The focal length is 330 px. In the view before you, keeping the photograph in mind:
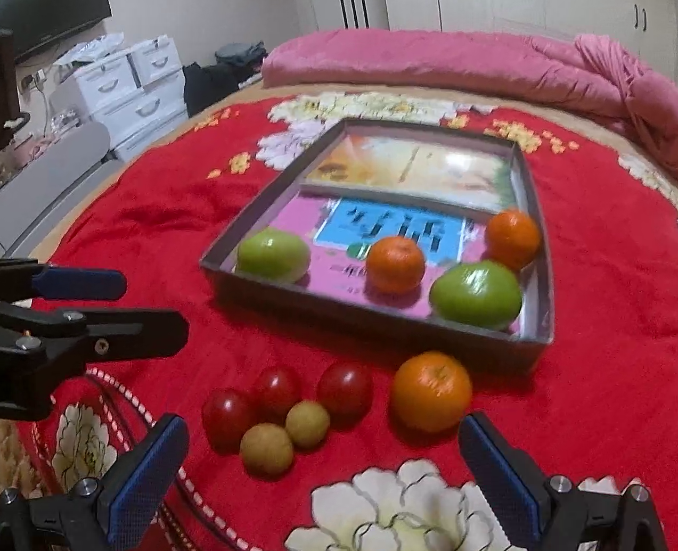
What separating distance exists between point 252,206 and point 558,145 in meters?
0.411

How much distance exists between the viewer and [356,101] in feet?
1.665

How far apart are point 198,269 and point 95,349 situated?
7.32 inches

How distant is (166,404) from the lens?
6.82 inches

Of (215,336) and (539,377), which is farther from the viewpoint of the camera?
(215,336)

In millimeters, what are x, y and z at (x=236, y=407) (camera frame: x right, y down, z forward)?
(-55, 69, 157)

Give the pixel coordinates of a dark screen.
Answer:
(35, 7)

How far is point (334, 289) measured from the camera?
22.2 centimetres

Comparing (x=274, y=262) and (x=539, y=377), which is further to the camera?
(x=274, y=262)

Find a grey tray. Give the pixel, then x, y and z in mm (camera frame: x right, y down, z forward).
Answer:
(360, 316), at (12, 22, 178)

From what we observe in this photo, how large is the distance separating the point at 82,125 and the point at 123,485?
1.351 metres

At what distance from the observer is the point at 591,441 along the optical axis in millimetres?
121

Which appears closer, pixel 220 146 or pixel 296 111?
pixel 220 146

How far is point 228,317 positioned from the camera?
0.217 meters

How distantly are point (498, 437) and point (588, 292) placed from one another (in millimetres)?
182

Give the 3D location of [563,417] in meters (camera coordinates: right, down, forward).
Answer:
(0.126, 0.072, 0.137)

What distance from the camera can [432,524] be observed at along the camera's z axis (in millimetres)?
115

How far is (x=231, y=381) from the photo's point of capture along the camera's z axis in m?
0.183

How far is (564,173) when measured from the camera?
30.9 centimetres
